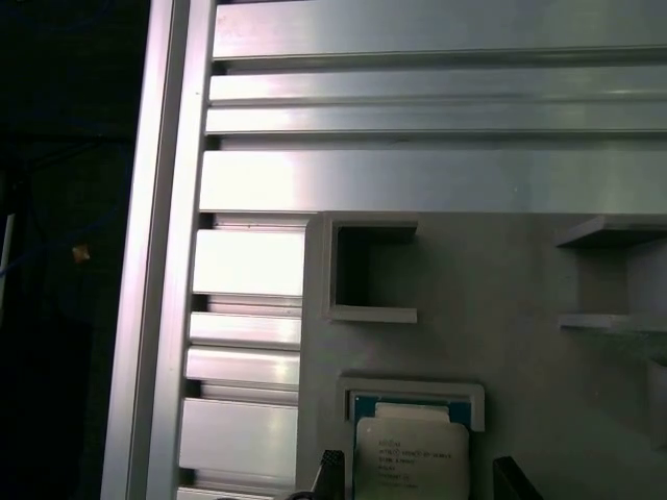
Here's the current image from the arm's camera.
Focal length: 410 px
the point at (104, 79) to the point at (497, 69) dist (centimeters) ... 130.8
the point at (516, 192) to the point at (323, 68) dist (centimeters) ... 10.5
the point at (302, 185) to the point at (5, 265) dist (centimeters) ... 122.2
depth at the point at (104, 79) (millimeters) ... 1180
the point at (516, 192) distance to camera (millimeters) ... 183
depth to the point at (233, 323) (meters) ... 0.186
